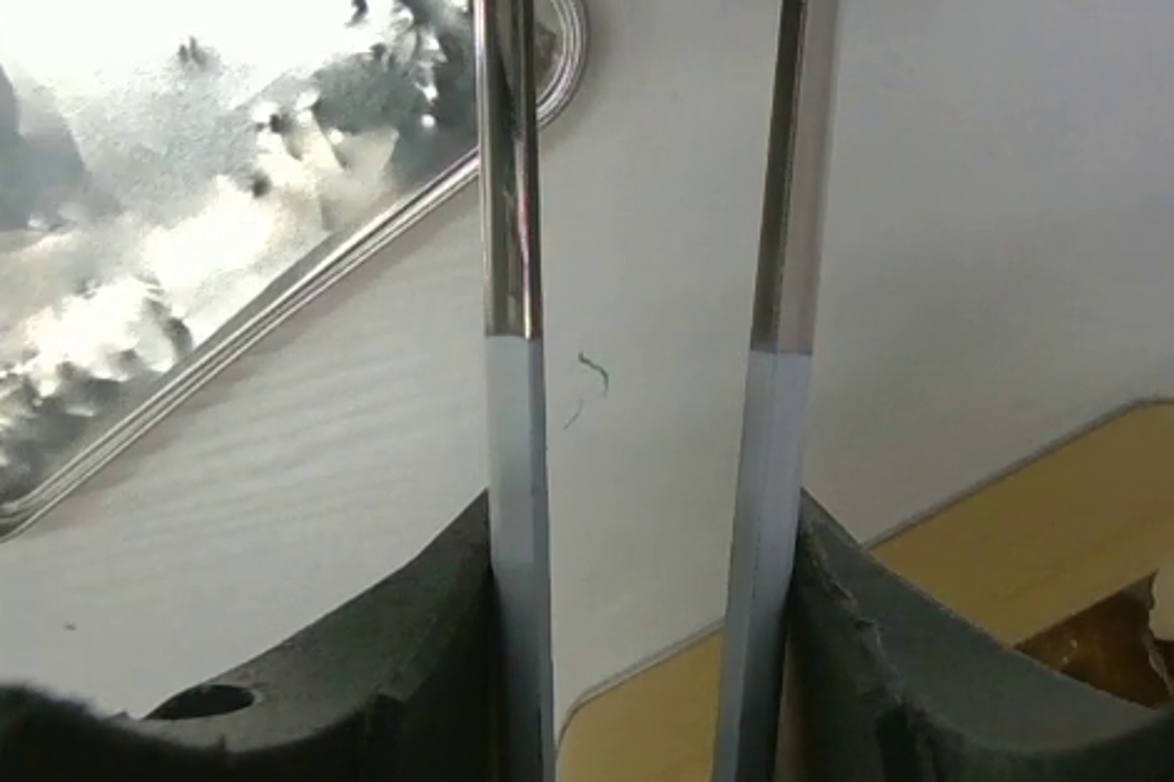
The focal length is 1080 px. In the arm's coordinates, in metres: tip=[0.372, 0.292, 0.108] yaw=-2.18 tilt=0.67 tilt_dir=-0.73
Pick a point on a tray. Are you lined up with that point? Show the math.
Tray: pixel (41, 70)
Going straight down, the gripper lands at: (609, 357)
Gap right in the picture ≈ -0.114 m
Gap up in the picture ≈ 0.062 m
Picture right, in the arm's axes = (cos(yaw), sin(yaw)) = (cos(-2.18), sin(-2.18)) = (-0.572, -0.820)
Picture up, in the arm's axes = (-sin(yaw), cos(yaw)) = (0.820, -0.572)
Move = gap right × picture right + gap up × picture up = -0.114 × (-0.572, -0.820) + 0.062 × (0.820, -0.572) = (0.116, 0.058) m
New position = tip + move = (0.372, 0.292) + (0.116, 0.058) = (0.488, 0.350) m
Distance to move = √(0.116² + 0.058²) = 0.130 m
Lined up (within 0.02 m)? 0.130 ≥ 0.02, so no
